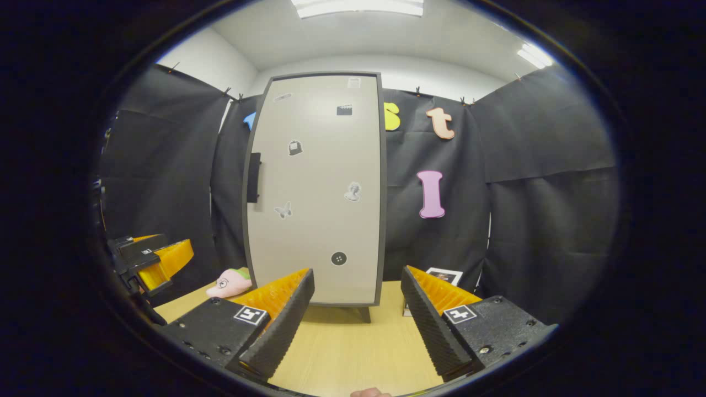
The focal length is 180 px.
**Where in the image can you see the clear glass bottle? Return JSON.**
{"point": null}

